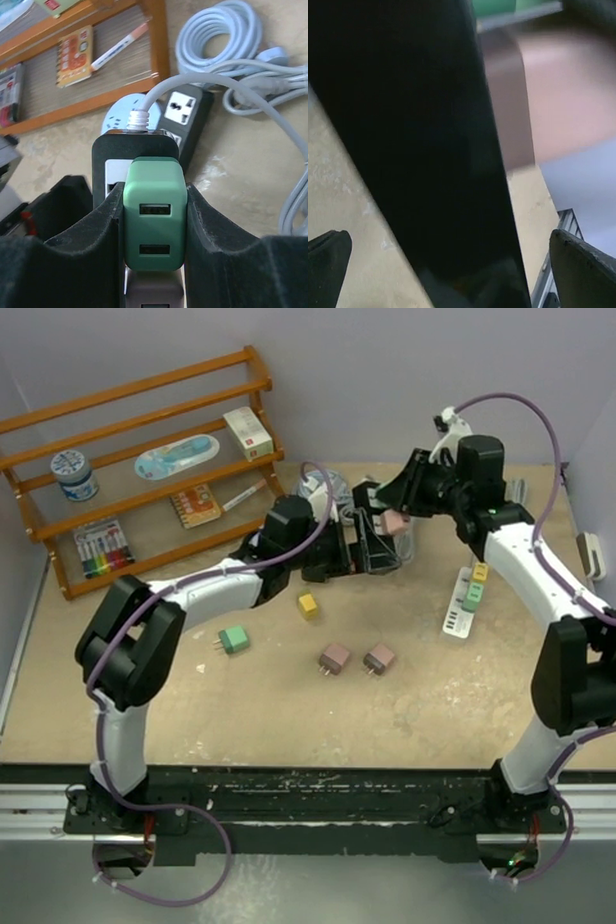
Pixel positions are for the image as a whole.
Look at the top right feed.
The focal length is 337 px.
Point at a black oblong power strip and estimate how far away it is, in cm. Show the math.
Pixel: (426, 146)
Edge pixels: (360, 173), (489, 102)
Apparent size = √((489 − 360)² + (173 − 102)²) = 147 px
Physical size ≈ 3.2 cm
Depth = focal length × physical size / apparent size = 337 × 3.2 / 147 = 7.3 cm
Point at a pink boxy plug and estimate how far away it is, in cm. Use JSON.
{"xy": [567, 90], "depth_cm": 9.4}
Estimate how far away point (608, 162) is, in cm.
61.7
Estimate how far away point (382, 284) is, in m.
0.306
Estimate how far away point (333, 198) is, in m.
0.279
